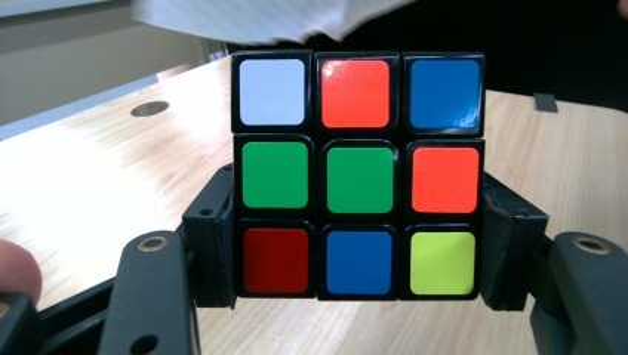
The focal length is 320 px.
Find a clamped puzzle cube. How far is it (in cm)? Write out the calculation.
Location: (359, 122)
Edge pixels: (234, 175), (482, 175)
Size in the image = 482 - 234 = 248 px
Actual size ≈ 5.8 cm
Distance = focal length · actual size / size in the image = 320 · 5.8 / 248 = 7.5 cm
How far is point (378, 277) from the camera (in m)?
0.08
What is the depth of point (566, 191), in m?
0.25
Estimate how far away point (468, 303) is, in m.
0.18
